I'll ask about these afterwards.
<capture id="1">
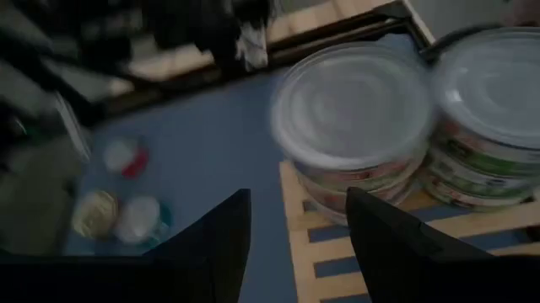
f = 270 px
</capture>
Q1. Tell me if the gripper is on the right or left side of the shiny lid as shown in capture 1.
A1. left

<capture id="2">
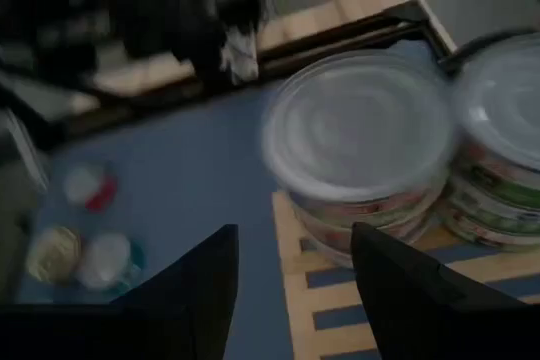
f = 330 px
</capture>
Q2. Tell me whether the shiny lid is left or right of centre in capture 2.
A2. right

